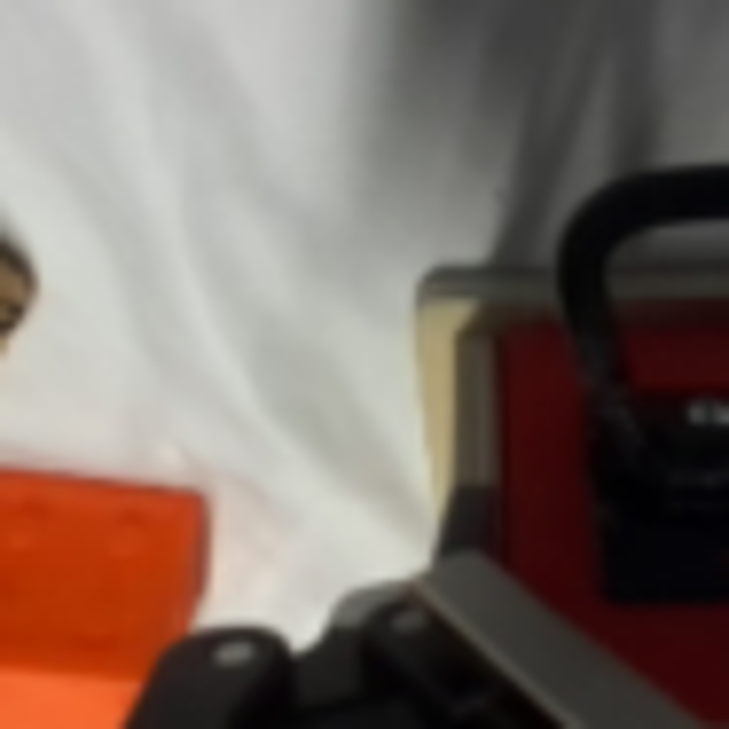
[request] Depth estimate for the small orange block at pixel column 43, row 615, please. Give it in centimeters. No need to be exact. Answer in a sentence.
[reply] The camera is separated from the small orange block at pixel column 43, row 615 by 23 centimetres.
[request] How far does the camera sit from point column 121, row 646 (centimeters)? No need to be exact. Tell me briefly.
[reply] Point column 121, row 646 is at a depth of 23 centimetres.
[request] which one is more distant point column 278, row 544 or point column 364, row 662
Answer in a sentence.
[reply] Ranking point column 278, row 544 and point column 364, row 662 by depth, the farther comes out as point column 278, row 544.
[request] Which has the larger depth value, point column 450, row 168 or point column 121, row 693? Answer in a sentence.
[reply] Of the pair point column 450, row 168 and point column 121, row 693, the one farther out is point column 121, row 693.
